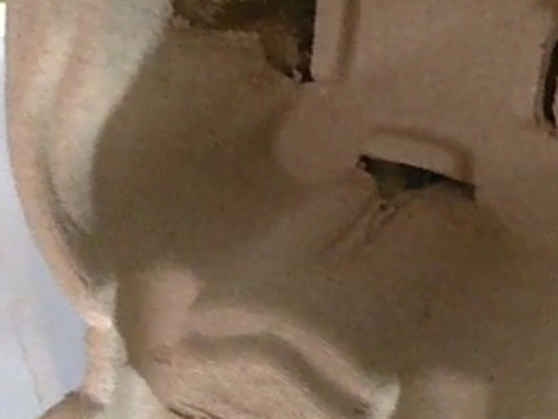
Query: Could you estimate how far the spot at pixel [355, 304] is from the camera? Report lengths in centimeters. Number only.
Result: 11.7
Query: Need depth of the spot at pixel [260, 61] from the camera. Report lengths in centimeters. Number only.
Result: 14.8
Query: distance from camera to the spot at pixel [5, 237]? Report lengths in centimeters. Number only.
Result: 41.5
Query: Checking: how far is the spot at pixel [104, 7] from my camera right now? Report lengths in centimeters. Number only.
Result: 13.1
Query: Please give distance of the spot at pixel [260, 61] from the spot at pixel [355, 304]. Report lengths in centimeters. Number only.
Result: 5.1
Query: Give the 3D distance separating the spot at pixel [275, 364] and the spot at pixel [483, 374]. Report lengths in centimeters. Number only.
Result: 2.7
